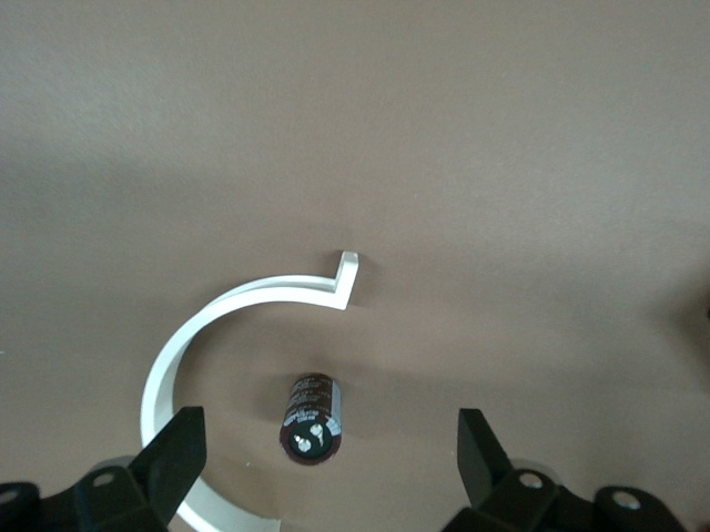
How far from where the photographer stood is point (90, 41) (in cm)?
21.2

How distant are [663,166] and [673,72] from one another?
0.048 m

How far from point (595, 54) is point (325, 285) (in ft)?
0.601

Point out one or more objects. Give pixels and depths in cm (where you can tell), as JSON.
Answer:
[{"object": "white half-ring clamp", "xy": [192, 328]}, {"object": "capacitor", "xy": [312, 419], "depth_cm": 19.9}, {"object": "brown table", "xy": [499, 143], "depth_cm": 22.6}]

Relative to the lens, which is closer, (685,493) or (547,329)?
(547,329)

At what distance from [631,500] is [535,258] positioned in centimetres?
15.8

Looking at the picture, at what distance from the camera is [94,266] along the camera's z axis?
9.08 inches

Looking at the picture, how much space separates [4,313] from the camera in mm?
233

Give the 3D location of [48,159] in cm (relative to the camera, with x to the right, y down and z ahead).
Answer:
(-16.1, -5.8, 22.1)

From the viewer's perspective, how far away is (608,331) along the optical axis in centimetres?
24.5

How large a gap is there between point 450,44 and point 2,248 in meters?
0.259

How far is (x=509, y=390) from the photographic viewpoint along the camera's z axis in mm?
250

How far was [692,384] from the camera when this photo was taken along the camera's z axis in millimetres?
252

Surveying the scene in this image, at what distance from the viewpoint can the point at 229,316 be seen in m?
0.237

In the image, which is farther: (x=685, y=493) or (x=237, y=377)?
(x=685, y=493)

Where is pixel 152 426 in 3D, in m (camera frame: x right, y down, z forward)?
(-0.107, 0.081, 0.222)

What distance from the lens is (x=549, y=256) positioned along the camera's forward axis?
237 millimetres
